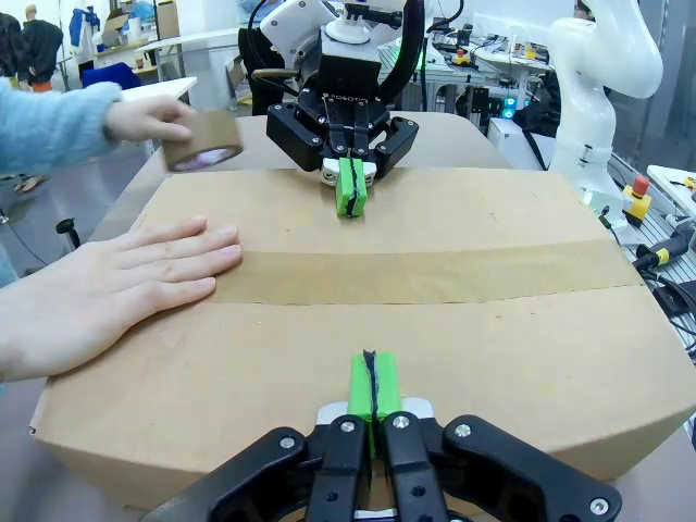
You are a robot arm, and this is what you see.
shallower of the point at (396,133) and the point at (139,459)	The point at (139,459).
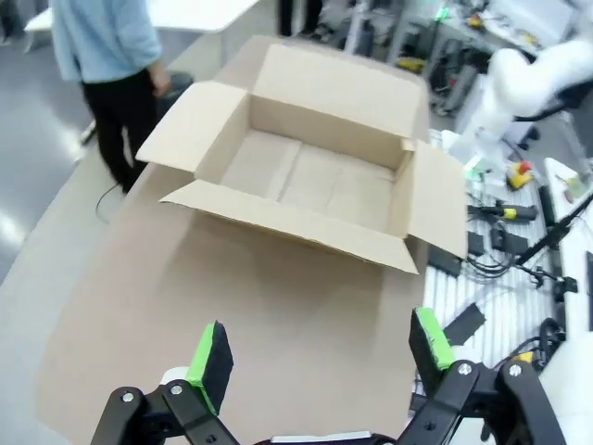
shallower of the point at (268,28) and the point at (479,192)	The point at (479,192).
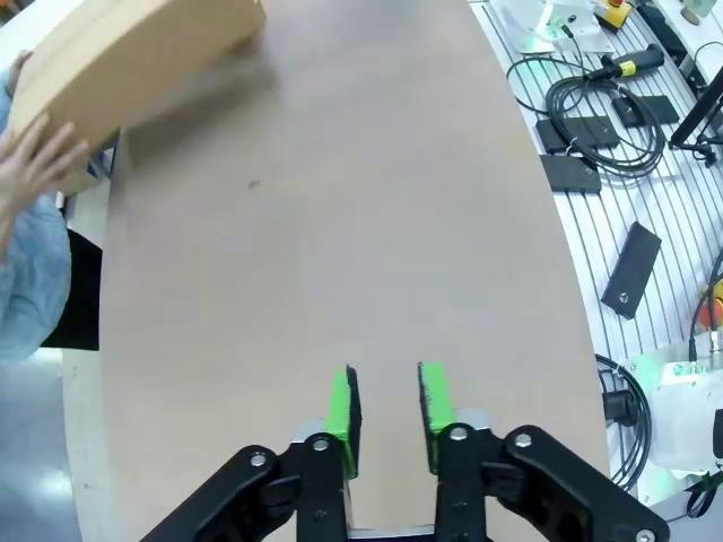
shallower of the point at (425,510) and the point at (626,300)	The point at (425,510).
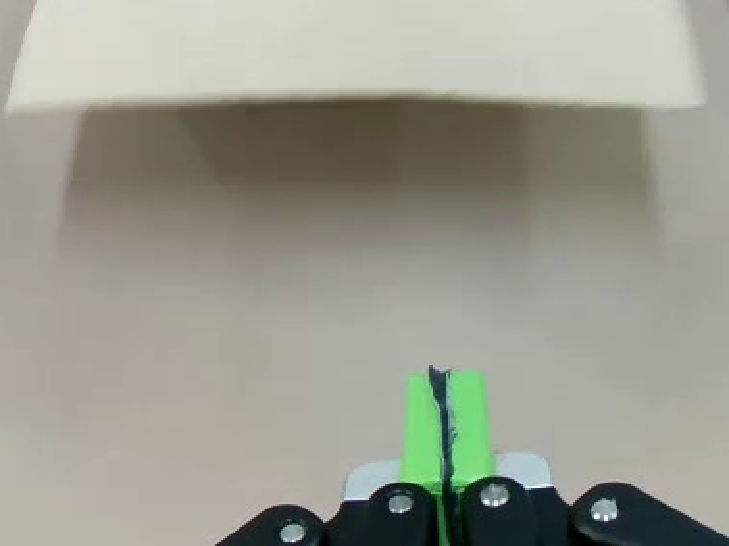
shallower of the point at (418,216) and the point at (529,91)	The point at (529,91).
